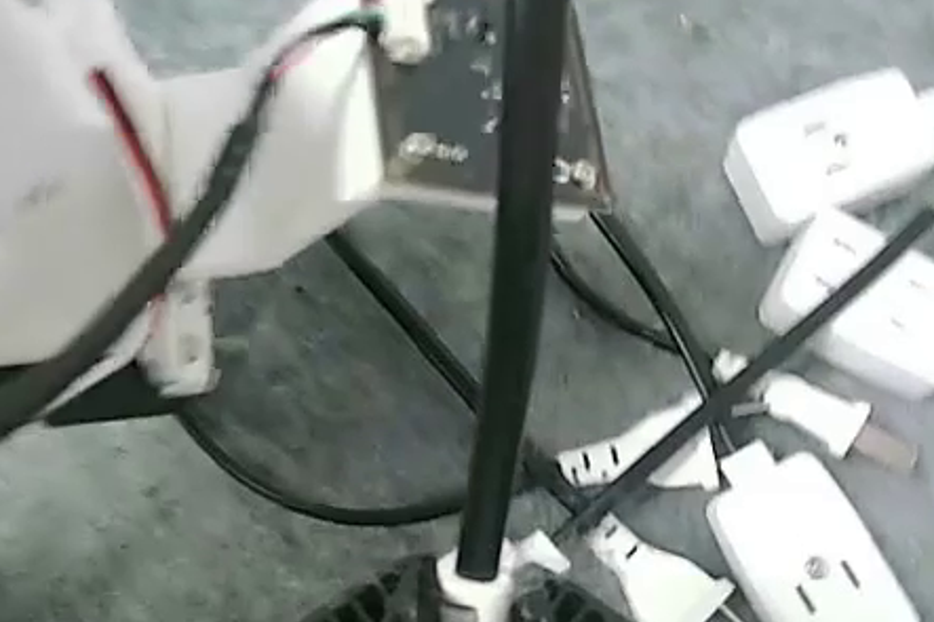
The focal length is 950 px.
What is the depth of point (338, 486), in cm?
23.9
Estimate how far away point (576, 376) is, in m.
0.250
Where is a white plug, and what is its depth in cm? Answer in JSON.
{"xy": [859, 140], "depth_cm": 24.8}
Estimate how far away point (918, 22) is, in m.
0.280
